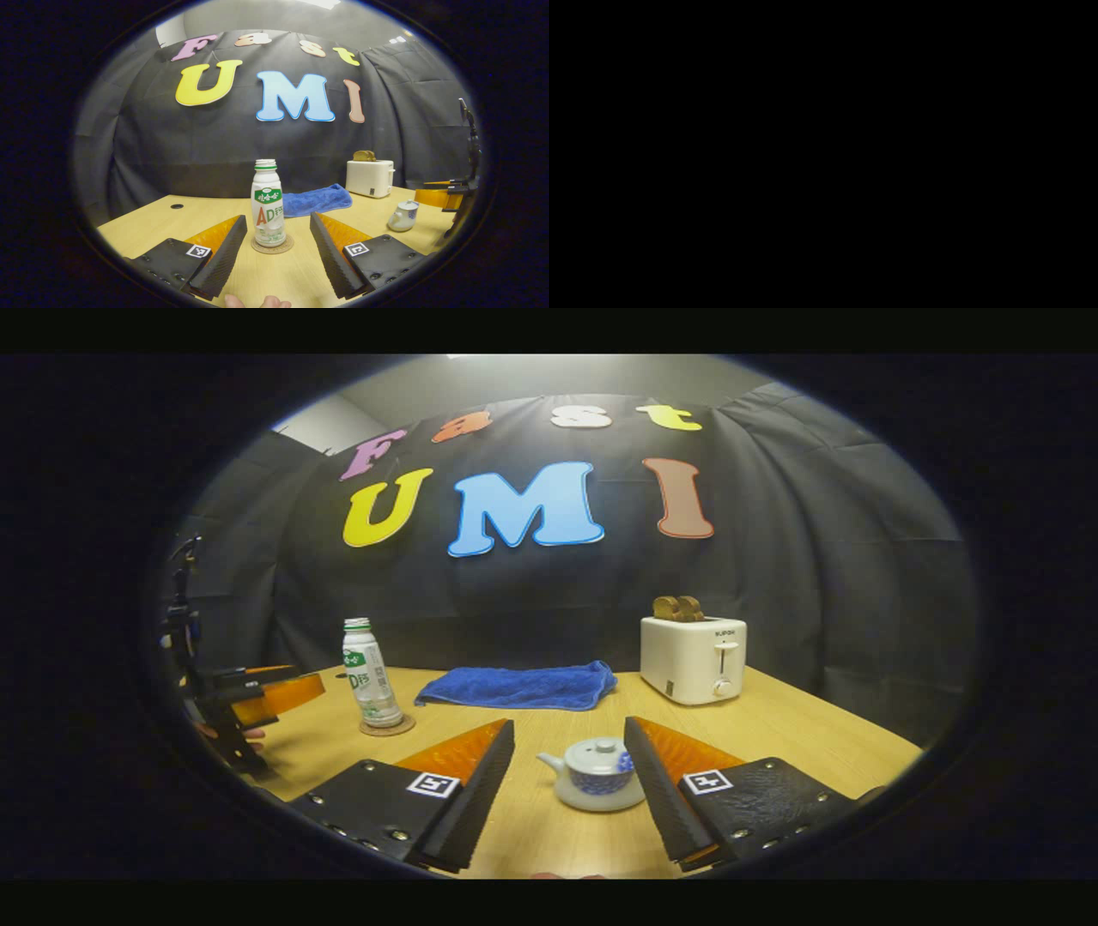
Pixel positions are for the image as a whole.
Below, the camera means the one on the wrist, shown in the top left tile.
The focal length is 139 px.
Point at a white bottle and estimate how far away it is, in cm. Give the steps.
Pixel: (267, 203)
Opposite edges: (251, 204), (283, 202)
Apparent span = sqrt((283 - 251)^2 + (204 - 202)^2) = 32 px
Physical span ≈ 5.8 cm
Depth = focal length * physical span / apparent span = 139 * 5.8 / 32 = 25.2 cm
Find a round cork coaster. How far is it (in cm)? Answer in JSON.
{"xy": [273, 246], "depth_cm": 24.5}
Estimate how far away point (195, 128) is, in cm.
54.8
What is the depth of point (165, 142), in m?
0.522
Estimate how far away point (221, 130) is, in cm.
57.1
